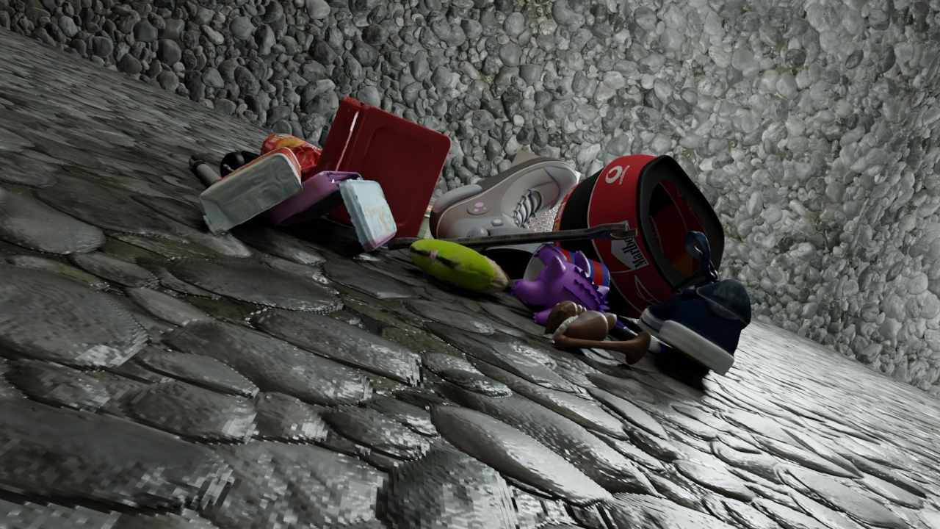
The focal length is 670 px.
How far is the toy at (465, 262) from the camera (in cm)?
71.7
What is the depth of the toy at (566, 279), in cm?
70.3
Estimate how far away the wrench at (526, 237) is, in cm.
73.8
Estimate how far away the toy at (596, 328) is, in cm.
63.1
